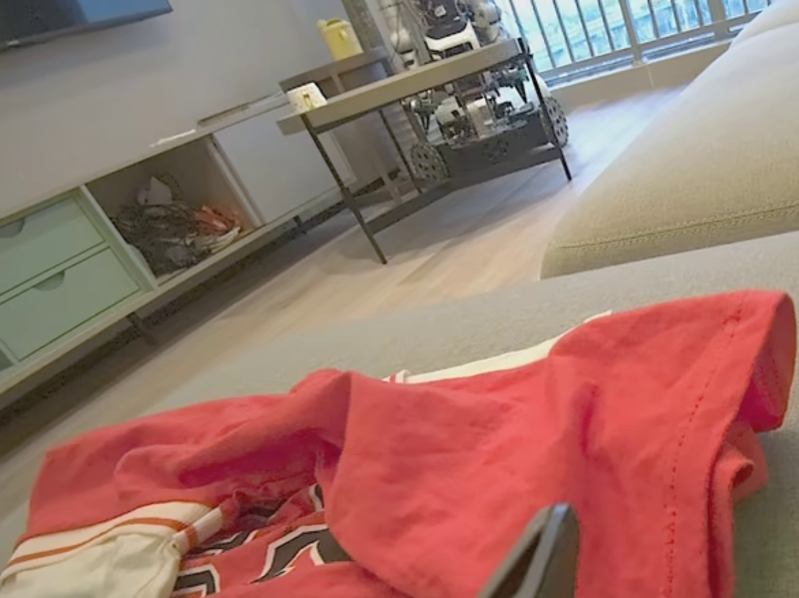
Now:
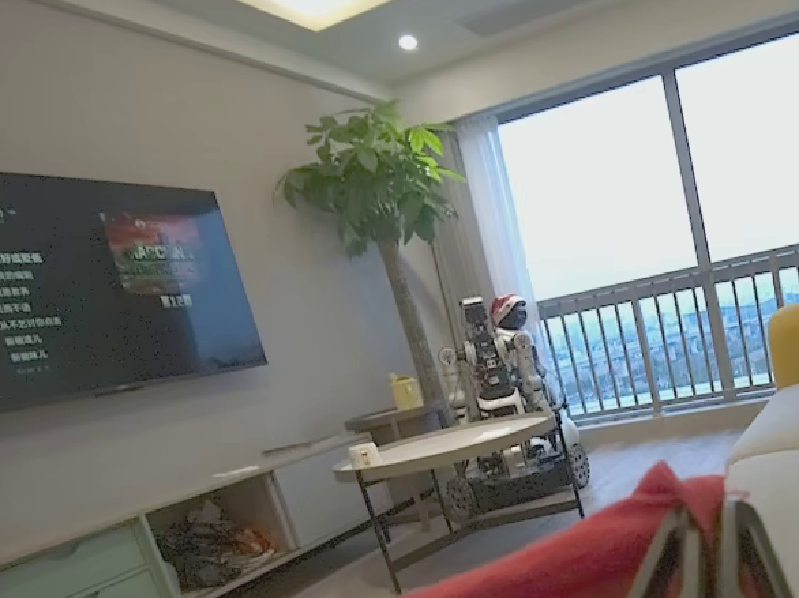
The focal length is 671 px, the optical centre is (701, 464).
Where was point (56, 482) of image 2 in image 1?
out of view
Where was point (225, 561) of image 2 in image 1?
[191, 242]
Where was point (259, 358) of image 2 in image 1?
[162, 6]
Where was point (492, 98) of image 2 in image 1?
out of view
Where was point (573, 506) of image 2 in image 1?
[555, 157]
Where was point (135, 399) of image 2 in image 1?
[33, 60]
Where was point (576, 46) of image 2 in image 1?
out of view
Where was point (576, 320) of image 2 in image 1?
out of view
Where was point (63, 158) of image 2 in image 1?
out of view
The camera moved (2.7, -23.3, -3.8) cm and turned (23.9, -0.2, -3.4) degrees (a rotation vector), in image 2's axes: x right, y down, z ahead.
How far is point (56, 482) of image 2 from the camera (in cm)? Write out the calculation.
Same point in image 1: out of view, so can't triangulate
Estimated depth: about 204.1 cm
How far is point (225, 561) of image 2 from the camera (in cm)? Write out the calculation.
Same point in image 1: (191, 242)
Lens distortion: too large to triangulate
Estimated depth: about 237.0 cm
